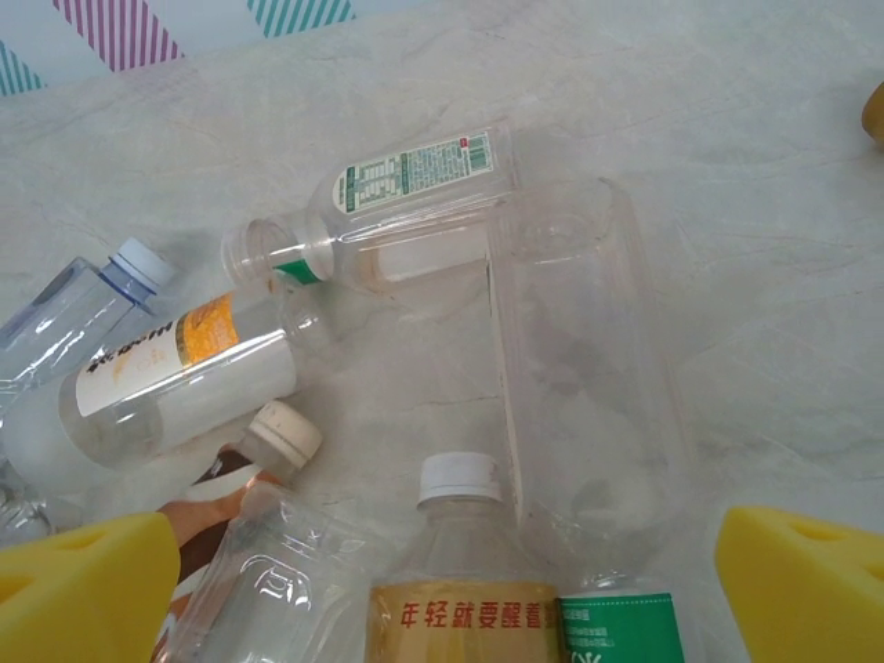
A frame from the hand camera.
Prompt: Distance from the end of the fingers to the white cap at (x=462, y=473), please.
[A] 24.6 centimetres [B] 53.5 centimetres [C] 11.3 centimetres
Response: C

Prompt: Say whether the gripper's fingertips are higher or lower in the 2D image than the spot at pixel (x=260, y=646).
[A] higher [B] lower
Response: A

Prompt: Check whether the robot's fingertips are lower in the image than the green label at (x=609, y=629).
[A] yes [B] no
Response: B

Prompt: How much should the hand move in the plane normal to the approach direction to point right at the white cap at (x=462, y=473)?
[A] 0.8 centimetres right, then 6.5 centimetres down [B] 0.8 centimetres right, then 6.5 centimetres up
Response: A

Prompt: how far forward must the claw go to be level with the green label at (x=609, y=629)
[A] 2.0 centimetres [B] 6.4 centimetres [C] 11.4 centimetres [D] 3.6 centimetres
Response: D

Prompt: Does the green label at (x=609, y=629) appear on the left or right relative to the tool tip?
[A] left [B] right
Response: B

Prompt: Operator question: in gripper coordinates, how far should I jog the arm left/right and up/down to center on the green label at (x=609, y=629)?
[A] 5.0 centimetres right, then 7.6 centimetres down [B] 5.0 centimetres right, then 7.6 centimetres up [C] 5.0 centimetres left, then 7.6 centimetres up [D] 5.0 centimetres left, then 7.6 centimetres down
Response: A

